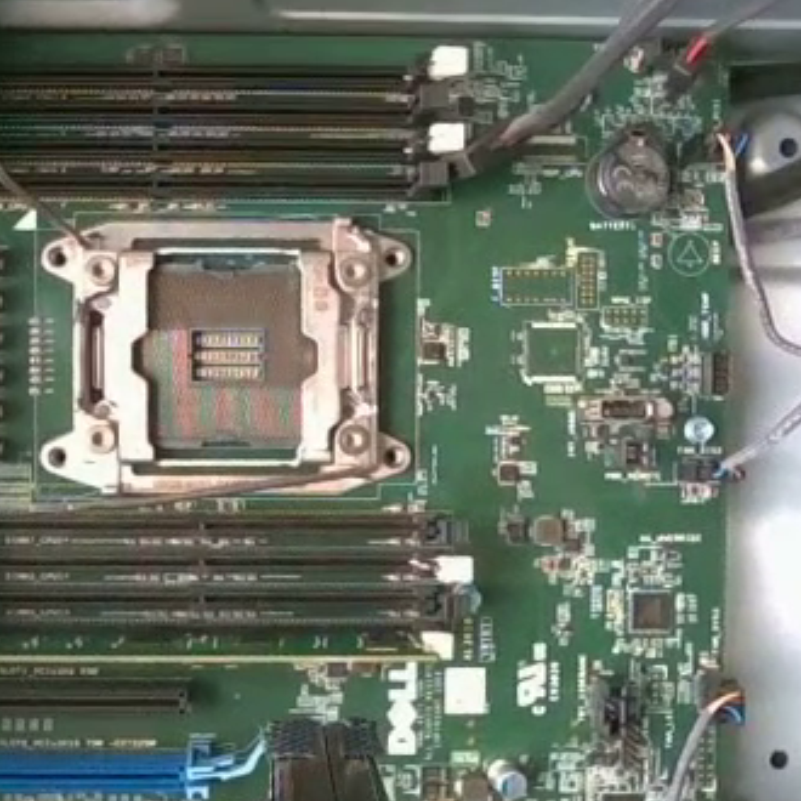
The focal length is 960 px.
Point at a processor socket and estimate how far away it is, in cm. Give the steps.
Position in the image: (224, 328)
Edges: (75, 358), (378, 355)
Span in pixels = sqrt((378 - 75)**2 + (358 - 355)**2) = 303 px
Physical span ~ 8.4 cm
Depth = focal length * physical span / span in pixels = 960 * 8.4 / 303 = 26.6 cm
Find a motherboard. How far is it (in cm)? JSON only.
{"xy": [185, 455], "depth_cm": 26.8}
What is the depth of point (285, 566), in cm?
26.8
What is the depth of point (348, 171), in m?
0.27
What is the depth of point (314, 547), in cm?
26.8
